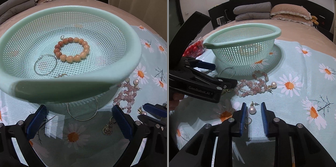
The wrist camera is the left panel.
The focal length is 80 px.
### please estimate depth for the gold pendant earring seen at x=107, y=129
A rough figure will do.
101 mm.

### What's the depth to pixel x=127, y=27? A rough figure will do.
87 mm.

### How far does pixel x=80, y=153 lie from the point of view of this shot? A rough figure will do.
83 mm.

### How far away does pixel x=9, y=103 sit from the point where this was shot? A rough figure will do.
97 mm.

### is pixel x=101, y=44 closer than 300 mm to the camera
Yes.

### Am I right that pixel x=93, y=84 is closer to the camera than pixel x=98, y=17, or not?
Yes.

